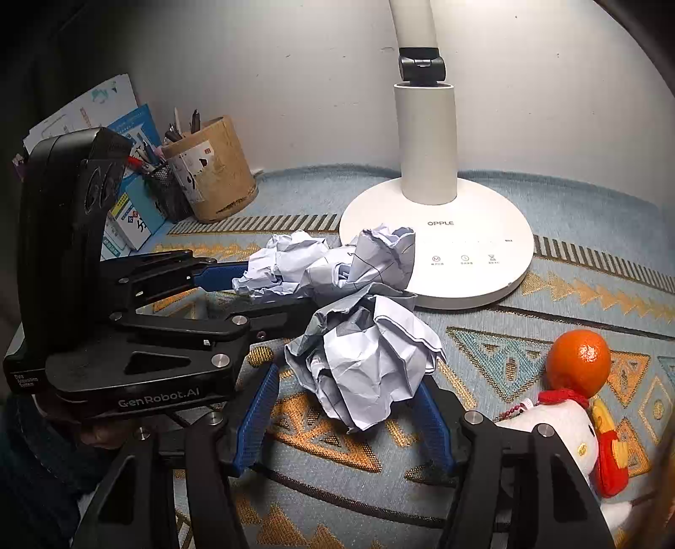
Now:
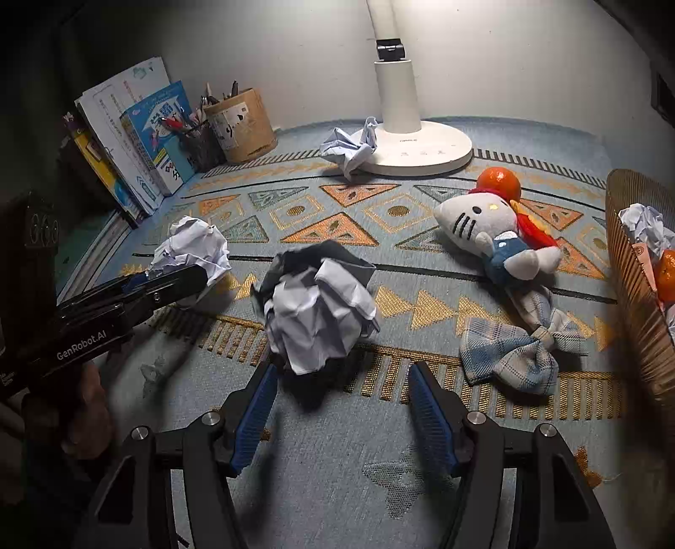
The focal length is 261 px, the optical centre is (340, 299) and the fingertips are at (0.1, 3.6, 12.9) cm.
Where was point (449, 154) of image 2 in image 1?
[504, 265]
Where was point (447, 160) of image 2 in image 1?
[503, 283]
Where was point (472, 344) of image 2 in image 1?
out of view
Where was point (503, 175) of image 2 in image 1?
[594, 352]
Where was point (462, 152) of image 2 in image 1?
[522, 263]
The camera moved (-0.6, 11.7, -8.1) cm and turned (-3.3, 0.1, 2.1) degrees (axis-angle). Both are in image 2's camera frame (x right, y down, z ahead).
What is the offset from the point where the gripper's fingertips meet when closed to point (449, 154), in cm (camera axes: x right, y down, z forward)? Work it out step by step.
Match in image 1: (504, 265)
Lens distortion: too large to triangulate
Estimated depth: about 22.4 cm
Right of the camera: about 11.4 cm
Down from the camera: about -15.2 cm
Offset = (right, down, depth) - fingertips = (11.4, -15.2, 22.4) - (0.1, 3.6, 12.9) = (11.3, -18.8, 9.5) cm
Between the fingers? no
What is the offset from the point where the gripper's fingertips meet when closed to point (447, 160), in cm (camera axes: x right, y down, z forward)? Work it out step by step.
Match in image 1: (503, 283)
Lens distortion: too large to triangulate
Estimated depth: about 21.7 cm
Right of the camera: about 10.6 cm
Down from the camera: about -13.8 cm
Offset = (right, down, depth) - fingertips = (10.6, -13.8, 21.7) - (0.1, 3.6, 12.9) = (10.5, -17.4, 8.8) cm
Between the fingers? no
